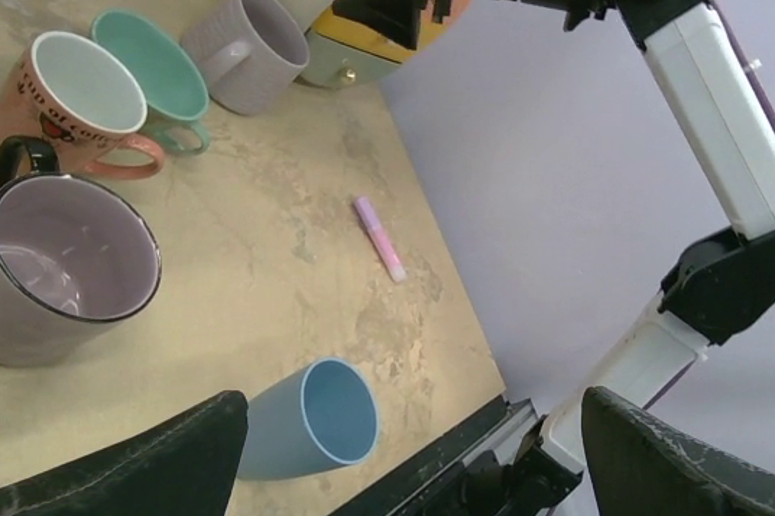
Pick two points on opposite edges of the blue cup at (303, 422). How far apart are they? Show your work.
True span ≈ 6.9 cm
Endpoints: (294, 375), (313, 473)
Span in pixels = √((313 − 294)² + (473 − 375)²) = 100 px
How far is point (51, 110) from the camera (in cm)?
32.5
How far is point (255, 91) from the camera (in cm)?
57.5
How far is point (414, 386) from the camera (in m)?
0.683
